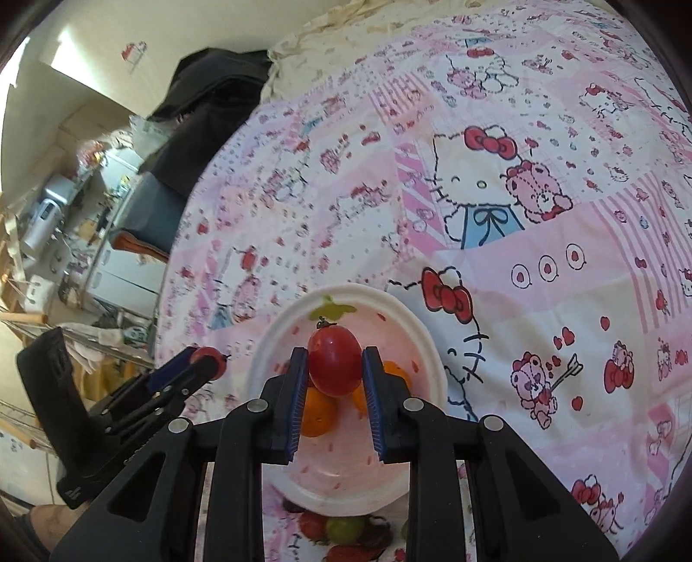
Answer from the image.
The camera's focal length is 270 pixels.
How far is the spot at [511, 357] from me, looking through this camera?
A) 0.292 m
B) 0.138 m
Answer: B
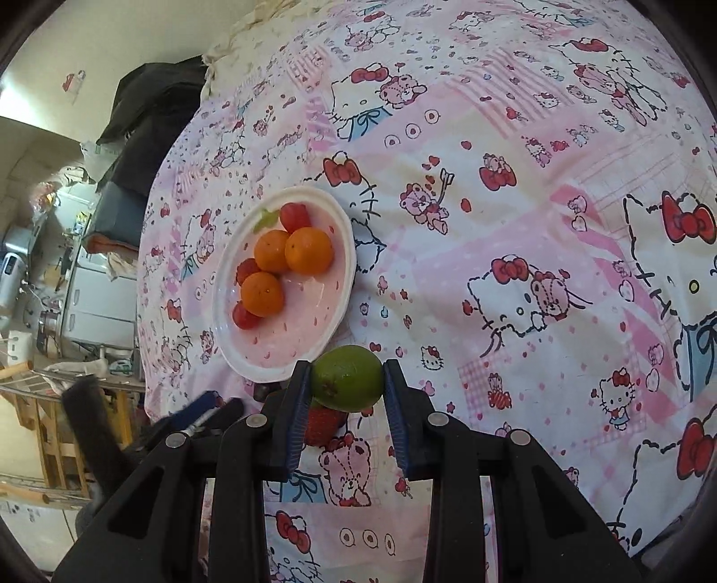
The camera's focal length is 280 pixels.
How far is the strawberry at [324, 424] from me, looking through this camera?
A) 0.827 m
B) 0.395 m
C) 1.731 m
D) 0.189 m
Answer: D
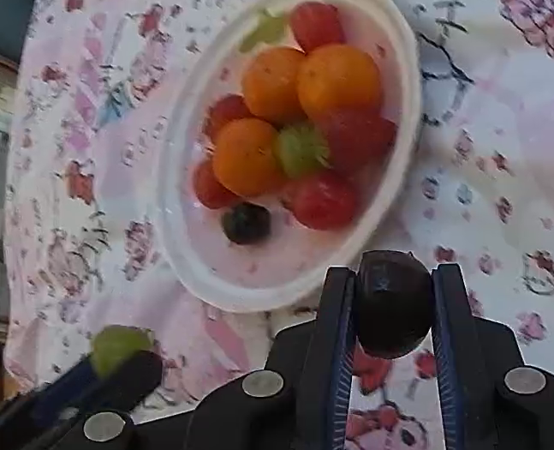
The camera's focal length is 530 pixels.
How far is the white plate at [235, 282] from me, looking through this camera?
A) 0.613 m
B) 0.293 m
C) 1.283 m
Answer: B
